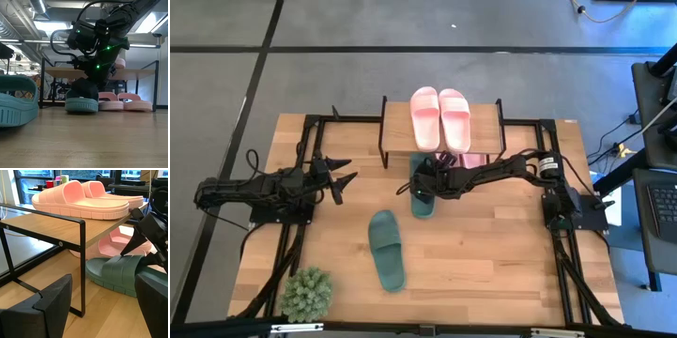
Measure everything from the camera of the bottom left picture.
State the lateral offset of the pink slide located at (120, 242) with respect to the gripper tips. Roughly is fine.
82 mm right
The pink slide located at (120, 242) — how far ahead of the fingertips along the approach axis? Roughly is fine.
around 375 mm
